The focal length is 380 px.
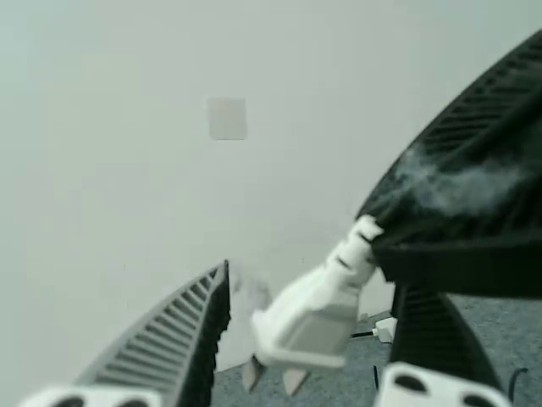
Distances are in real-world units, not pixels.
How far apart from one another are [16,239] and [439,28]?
2.412ft

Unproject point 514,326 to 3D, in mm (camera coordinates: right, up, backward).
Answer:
(335, -167, -523)

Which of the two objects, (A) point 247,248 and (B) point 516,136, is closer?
(B) point 516,136

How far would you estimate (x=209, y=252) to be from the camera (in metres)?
0.546

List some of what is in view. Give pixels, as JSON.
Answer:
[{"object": "two-prong plug", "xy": [309, 318]}]

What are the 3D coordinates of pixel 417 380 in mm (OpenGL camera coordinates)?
(28, -33, -71)

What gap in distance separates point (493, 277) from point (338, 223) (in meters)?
0.568

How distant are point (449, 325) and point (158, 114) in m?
0.482

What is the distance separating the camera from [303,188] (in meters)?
0.607

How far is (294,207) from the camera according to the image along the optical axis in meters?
0.601

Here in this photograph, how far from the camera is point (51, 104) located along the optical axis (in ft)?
1.499

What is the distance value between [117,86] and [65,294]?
0.872ft

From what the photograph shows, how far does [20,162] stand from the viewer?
0.446 metres

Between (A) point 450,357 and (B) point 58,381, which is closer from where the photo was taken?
(A) point 450,357

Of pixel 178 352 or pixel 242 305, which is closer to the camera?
pixel 178 352

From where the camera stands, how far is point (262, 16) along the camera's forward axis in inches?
22.19

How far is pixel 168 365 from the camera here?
82 mm

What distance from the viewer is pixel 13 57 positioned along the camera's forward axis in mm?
439
